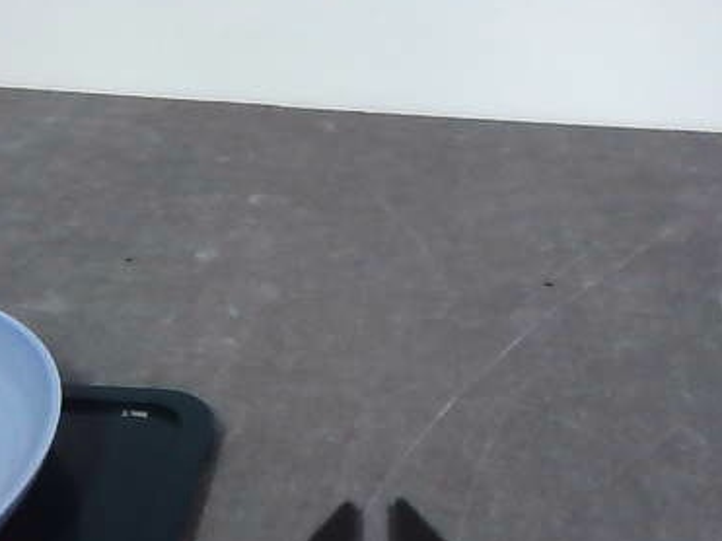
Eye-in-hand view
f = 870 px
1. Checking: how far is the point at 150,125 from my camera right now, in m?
I'd say 0.668 m.
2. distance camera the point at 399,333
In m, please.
About 0.419 m.
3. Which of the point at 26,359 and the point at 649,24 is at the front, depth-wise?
The point at 26,359, it seems.
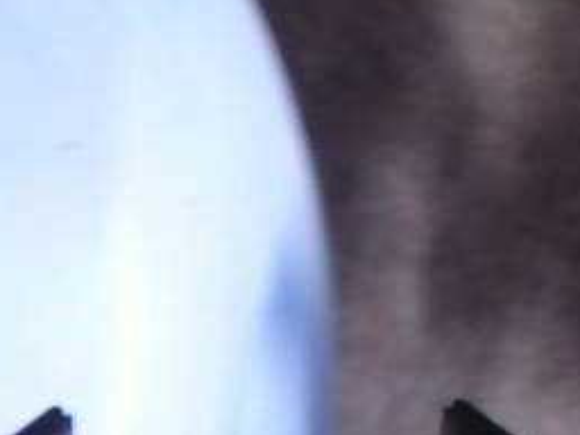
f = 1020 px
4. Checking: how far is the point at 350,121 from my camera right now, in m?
I'd say 0.142 m.
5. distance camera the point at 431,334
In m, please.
About 0.141 m.
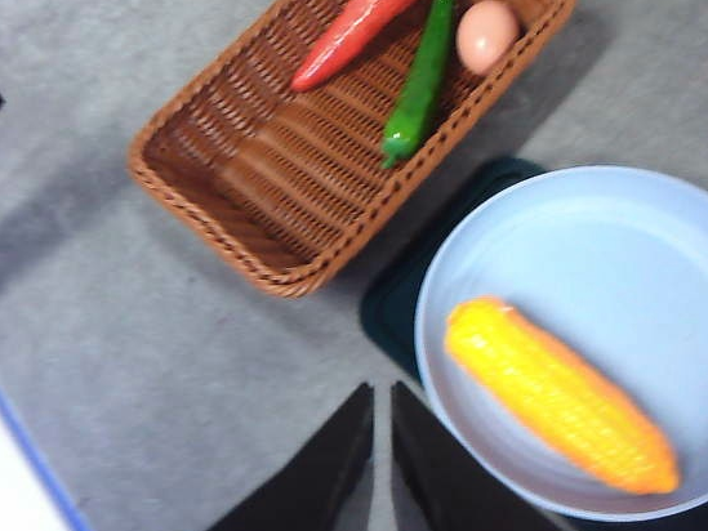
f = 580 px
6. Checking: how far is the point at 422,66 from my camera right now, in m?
I'd say 0.404 m.
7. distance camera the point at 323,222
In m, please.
About 0.410 m.
